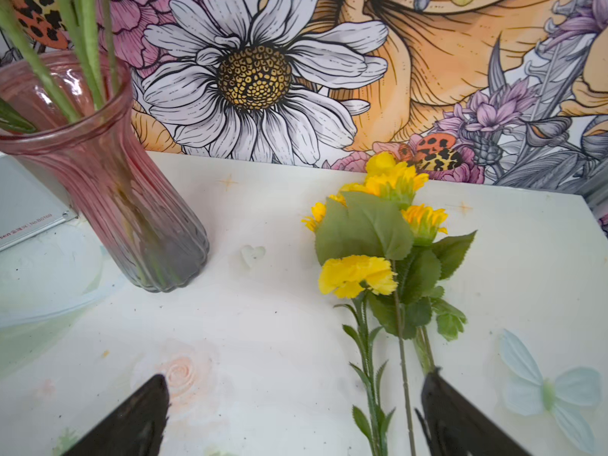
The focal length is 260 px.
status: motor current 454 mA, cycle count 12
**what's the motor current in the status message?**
454 mA

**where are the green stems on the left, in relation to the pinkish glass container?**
the green stems on the left are standing in the pinkish glass vase.

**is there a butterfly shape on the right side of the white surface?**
yes, there is

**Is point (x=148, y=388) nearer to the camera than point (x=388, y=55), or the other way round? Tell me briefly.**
Point (x=148, y=388), I think.

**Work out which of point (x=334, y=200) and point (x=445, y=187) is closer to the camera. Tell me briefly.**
Point (x=334, y=200) is closer.

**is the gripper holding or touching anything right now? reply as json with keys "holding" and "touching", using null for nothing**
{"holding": null, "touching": null}

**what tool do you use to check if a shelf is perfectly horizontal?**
a spirit level

